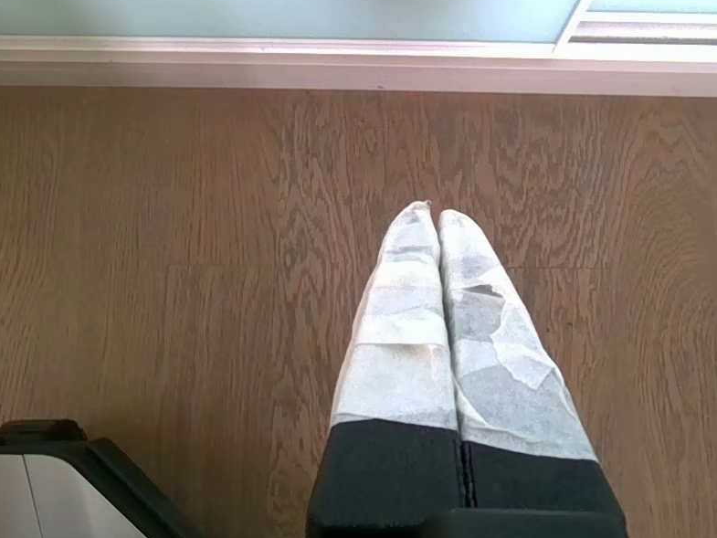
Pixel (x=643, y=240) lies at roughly 27 in from the camera.
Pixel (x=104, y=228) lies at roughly 28 in from the camera.
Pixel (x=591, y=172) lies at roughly 28 in from the camera.
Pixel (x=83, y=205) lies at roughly 28 in from the camera.
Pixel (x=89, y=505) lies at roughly 16 in from the camera.
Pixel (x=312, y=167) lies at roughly 28 in from the camera.
